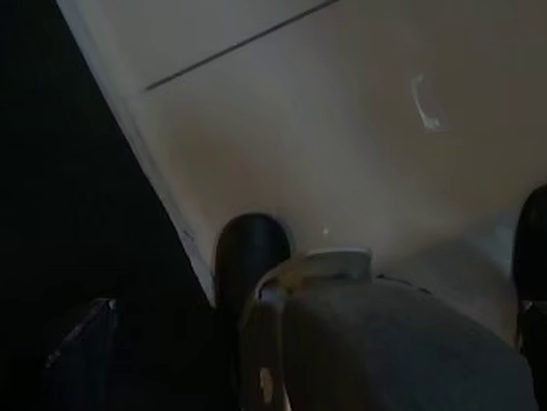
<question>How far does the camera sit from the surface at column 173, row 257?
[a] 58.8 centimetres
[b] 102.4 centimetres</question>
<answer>[a] 58.8 centimetres</answer>
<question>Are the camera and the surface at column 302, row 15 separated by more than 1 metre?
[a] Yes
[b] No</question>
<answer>[b] No</answer>
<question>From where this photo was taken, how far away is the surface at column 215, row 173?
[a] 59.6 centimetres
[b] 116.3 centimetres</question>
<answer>[a] 59.6 centimetres</answer>
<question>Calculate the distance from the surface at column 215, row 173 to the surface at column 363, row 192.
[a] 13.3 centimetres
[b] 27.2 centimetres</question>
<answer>[a] 13.3 centimetres</answer>
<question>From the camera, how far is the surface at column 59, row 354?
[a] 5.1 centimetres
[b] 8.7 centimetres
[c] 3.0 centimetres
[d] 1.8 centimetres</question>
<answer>[b] 8.7 centimetres</answer>
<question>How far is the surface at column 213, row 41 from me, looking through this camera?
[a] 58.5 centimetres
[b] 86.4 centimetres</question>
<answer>[a] 58.5 centimetres</answer>
